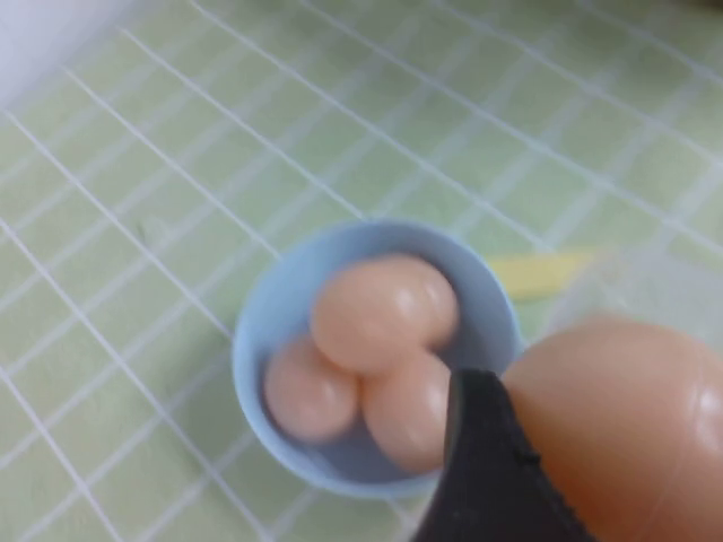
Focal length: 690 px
(1) how far the point at <551, 260> from the point at <389, 398>
I need it in meters. Round it.
Solution: 0.12 m
(2) Give the depth of the point at <259, 232> relative to the camera. I need it in meters. Round it.
Solution: 0.37 m
(3) farther from camera: the point at <389, 398> or the point at <551, 260>?
Solution: the point at <551, 260>
(4) Which has the larger distance to the camera, the point at <247, 315> or the point at <585, 480>?
Solution: the point at <247, 315>
